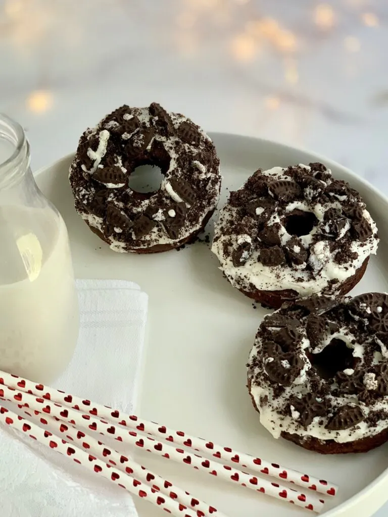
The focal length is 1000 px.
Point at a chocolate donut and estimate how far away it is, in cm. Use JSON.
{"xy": [294, 236], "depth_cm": 48.5}
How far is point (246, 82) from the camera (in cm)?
66.8
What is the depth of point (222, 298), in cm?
49.8
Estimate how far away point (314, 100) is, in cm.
65.9
